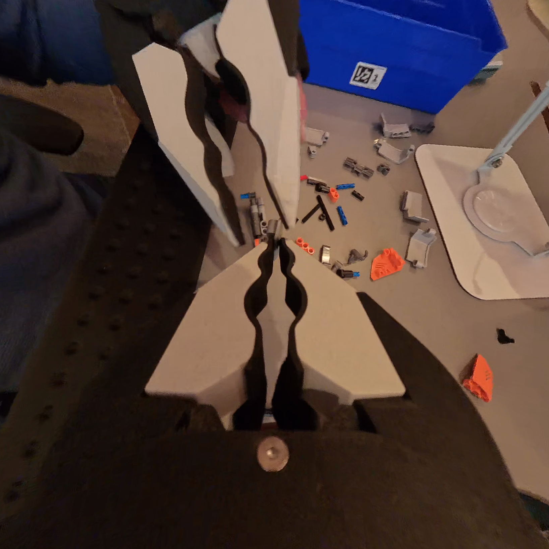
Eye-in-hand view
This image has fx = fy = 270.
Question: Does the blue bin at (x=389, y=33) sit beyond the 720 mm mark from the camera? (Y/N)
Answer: N

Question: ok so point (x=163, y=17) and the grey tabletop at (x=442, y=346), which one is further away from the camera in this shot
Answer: grey tabletop at (x=442, y=346)

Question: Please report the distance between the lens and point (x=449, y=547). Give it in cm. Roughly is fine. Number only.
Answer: 4

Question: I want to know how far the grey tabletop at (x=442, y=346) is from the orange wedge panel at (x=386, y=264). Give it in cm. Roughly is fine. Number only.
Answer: 10

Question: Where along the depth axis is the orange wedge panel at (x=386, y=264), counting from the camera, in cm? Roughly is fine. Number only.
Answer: 30

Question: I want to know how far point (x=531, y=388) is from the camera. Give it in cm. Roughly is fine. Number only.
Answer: 28

